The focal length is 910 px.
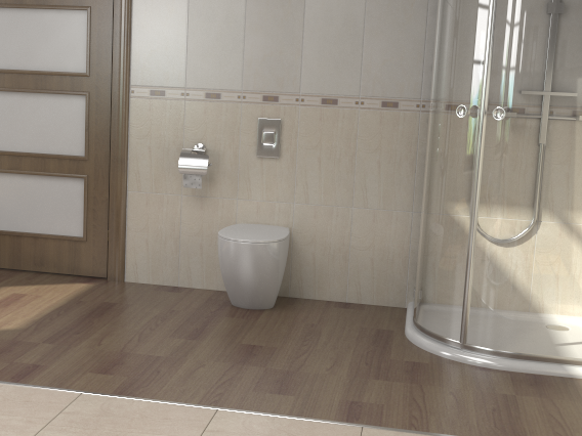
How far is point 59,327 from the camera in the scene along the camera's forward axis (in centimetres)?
401

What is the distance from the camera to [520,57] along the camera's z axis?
3.65 m

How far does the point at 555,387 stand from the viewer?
11.9 ft

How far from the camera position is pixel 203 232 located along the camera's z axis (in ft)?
15.9

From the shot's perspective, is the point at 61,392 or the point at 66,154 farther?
the point at 66,154

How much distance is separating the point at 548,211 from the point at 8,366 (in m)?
2.21

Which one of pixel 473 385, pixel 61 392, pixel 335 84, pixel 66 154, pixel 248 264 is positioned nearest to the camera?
pixel 61 392

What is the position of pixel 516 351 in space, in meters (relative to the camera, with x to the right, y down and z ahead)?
(0.93, 0.55, 3.80)

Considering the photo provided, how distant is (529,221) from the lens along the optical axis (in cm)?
372

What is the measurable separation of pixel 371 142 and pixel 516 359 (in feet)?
4.51

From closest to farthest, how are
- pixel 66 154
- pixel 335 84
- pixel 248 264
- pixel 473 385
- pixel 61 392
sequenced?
1. pixel 61 392
2. pixel 473 385
3. pixel 248 264
4. pixel 335 84
5. pixel 66 154

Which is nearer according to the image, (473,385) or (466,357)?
(473,385)

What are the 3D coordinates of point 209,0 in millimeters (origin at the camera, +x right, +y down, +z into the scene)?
(-419, -1117, 4646)

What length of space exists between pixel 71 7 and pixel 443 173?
2.20 meters

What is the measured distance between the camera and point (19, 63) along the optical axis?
4.88m

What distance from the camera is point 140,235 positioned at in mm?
4885

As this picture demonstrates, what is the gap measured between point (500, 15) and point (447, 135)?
539 mm

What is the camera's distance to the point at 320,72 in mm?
4619

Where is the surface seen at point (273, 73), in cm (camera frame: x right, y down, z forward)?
(-9, -74, 466)

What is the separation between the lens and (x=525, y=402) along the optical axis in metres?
3.42

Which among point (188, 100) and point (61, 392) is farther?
point (188, 100)

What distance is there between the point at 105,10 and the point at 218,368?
85.6 inches

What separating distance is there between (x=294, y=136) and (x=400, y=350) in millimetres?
1300
